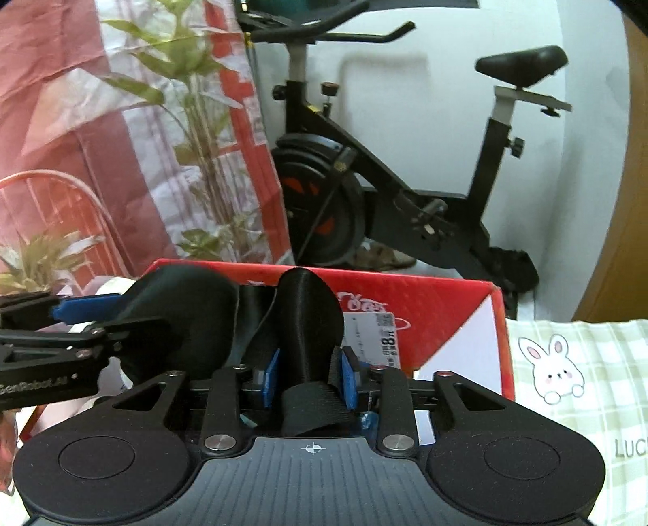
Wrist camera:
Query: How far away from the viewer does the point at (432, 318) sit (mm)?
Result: 209 mm
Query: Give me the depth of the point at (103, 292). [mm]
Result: 494 mm
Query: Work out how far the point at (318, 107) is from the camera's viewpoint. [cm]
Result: 80.9 cm
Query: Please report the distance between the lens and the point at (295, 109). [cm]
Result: 81.0 cm
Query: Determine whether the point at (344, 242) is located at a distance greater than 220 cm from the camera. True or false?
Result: false
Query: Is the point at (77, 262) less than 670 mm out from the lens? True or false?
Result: true
